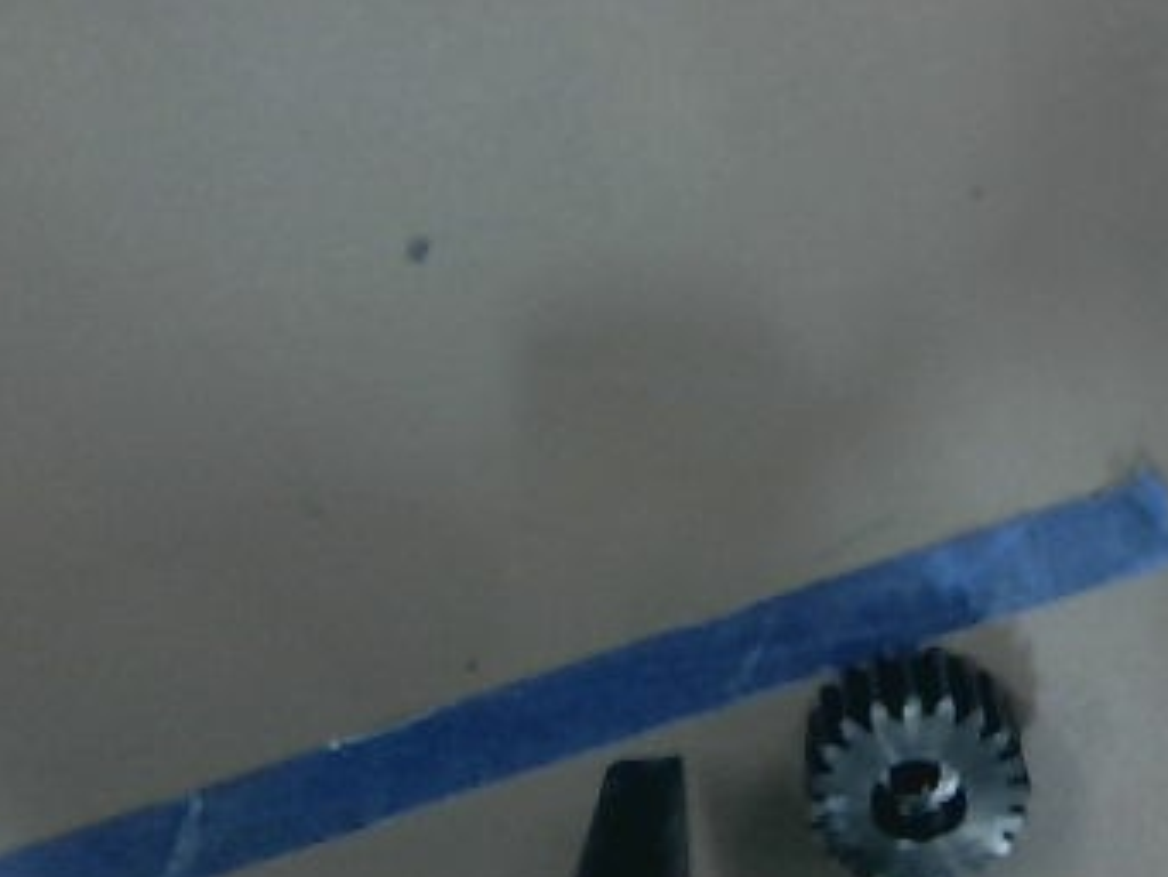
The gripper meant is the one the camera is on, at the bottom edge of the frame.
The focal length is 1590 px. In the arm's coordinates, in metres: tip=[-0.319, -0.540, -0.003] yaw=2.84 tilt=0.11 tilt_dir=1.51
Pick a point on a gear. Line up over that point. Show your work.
Gear: at (916, 755)
Going straight down, the gripper lands at: (944, 843)
Gap right in the picture ≈ -0.003 m
Gap up in the picture ≈ 0.012 m
Picture right, in the arm's axes = (cos(yaw), sin(yaw)) = (cos(2.84), sin(2.84)) = (-0.955, 0.297)
Picture up, in the arm's axes = (-sin(yaw), cos(yaw)) = (-0.297, -0.955)
Move = gap right · picture right + gap up · picture up = -0.003 · (-0.955, 0.297) + 0.012 · (-0.297, -0.955) = (-0.001, -0.012) m
Goal = tip + move = (-0.319, -0.540) + (-0.001, -0.012) = (-0.320, -0.552) m
Distance to move = √((-0.001)² + (-0.012)²) = 0.012 m
Lined up to begin with (within 0.02 m)? 0.012 < 0.02, so yes
